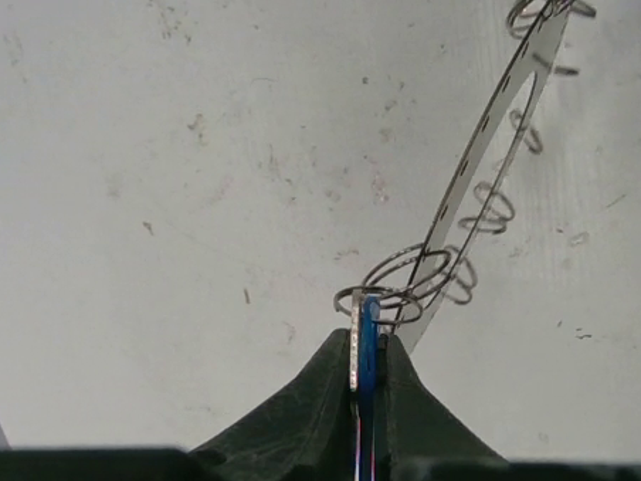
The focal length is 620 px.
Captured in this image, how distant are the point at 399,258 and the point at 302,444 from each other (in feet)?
1.046

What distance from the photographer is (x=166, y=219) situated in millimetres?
470

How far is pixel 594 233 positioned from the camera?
0.332 m

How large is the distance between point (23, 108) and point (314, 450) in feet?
1.609

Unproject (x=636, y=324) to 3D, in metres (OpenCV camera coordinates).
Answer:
(0.184, 0.049, 0.337)

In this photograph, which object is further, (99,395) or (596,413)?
(99,395)

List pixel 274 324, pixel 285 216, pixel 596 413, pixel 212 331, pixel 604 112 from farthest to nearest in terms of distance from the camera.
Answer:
pixel 212 331 → pixel 274 324 → pixel 285 216 → pixel 596 413 → pixel 604 112

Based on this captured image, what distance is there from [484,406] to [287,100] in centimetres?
23.9

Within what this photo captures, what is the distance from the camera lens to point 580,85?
31.1 centimetres

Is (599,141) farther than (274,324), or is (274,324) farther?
(274,324)

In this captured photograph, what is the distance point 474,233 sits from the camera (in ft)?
1.197

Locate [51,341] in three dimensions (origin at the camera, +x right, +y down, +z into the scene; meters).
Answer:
(-0.243, 0.093, 0.585)

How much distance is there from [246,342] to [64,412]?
25.2 centimetres

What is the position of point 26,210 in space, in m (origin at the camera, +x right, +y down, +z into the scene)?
(-0.240, -0.024, 0.536)

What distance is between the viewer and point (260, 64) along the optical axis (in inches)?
15.40

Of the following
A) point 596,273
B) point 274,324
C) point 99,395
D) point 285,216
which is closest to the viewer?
point 596,273

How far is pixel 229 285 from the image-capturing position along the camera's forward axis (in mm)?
466

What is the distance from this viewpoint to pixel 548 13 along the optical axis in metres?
0.306

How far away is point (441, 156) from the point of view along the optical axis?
1.174ft

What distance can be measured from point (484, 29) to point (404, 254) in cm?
14.2

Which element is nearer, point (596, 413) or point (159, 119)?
point (596, 413)

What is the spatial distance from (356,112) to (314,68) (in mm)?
36

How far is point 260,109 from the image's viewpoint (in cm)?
40.2
